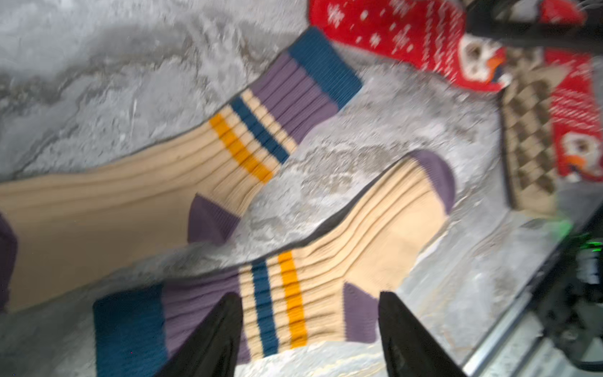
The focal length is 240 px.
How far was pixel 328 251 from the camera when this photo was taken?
21.5 cm

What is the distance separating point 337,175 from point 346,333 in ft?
0.419

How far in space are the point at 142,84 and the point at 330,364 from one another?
265 millimetres

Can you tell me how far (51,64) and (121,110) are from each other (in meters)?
0.059

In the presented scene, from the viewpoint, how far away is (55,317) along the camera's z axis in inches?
6.90

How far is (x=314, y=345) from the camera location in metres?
0.207

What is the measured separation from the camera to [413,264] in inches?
9.00

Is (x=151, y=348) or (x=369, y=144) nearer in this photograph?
(x=151, y=348)

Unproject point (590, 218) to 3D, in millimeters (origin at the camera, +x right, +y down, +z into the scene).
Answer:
(348, 34, 277)

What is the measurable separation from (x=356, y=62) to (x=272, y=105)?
0.101 meters

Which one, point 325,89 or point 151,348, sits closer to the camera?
point 151,348

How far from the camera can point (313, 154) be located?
0.727ft

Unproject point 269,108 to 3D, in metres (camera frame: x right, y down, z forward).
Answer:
(-0.029, -0.068, 0.217)

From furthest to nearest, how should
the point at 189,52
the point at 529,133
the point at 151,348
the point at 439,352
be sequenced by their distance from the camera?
the point at 529,133 > the point at 189,52 > the point at 151,348 > the point at 439,352

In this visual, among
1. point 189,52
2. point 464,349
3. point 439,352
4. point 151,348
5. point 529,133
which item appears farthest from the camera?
point 529,133

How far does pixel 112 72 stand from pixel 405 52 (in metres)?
0.273

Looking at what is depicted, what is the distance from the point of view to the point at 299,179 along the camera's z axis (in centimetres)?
21.7

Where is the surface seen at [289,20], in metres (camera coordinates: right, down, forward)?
(-0.011, -0.157, 0.232)

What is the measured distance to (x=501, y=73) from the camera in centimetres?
25.7

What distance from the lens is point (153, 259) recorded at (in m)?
0.189

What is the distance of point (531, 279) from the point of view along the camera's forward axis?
0.828 feet

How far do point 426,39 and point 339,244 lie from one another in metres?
0.224

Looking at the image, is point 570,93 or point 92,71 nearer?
point 92,71
